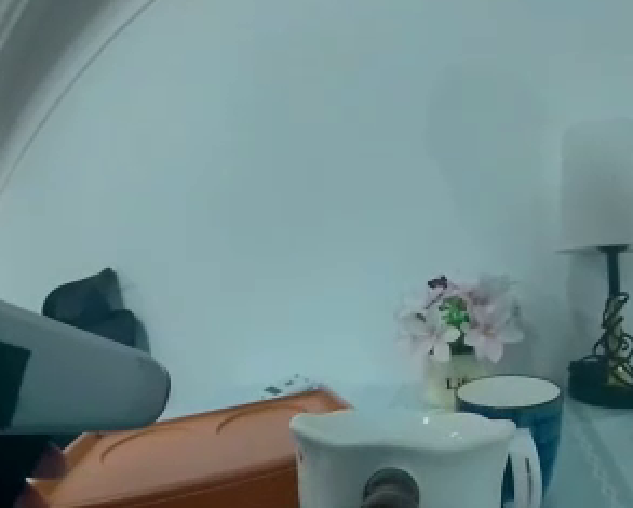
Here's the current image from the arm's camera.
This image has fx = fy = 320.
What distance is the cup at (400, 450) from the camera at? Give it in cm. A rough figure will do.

10 centimetres

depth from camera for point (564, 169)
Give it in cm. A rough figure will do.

39 centimetres

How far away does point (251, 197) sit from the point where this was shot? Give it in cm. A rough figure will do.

76 centimetres

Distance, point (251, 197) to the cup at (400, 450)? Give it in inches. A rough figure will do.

28 inches

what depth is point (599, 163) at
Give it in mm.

332 millimetres

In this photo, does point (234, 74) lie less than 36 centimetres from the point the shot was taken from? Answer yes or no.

no

